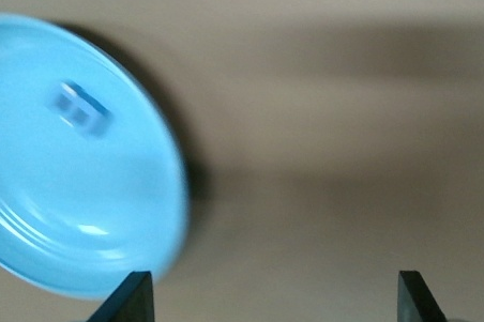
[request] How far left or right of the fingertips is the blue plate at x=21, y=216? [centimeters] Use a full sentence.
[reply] The lateral move that lines the hand up with the blue plate at x=21, y=216 is 20.0 centimetres left.
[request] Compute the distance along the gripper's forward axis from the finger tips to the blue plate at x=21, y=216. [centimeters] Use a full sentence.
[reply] In the pointing direction, the distance still to close between the jaws and the blue plate at x=21, y=216 is 14.2 centimetres.
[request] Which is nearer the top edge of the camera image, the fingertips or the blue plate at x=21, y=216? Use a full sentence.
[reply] The blue plate at x=21, y=216 is closer to the top edge than the fingertips.
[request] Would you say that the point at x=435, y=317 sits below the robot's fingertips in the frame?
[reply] Yes.
